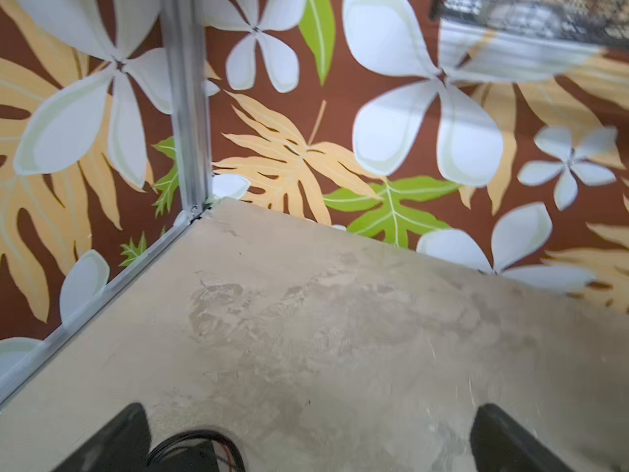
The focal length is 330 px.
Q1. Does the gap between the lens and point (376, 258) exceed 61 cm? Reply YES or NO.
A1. NO

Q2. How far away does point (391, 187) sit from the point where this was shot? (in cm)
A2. 46.5 cm

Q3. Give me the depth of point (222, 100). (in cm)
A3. 47.0 cm

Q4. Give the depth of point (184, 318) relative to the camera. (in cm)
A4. 34.5 cm

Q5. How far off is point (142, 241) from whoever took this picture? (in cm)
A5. 46.2 cm

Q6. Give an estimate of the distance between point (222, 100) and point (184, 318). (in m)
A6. 0.289 m

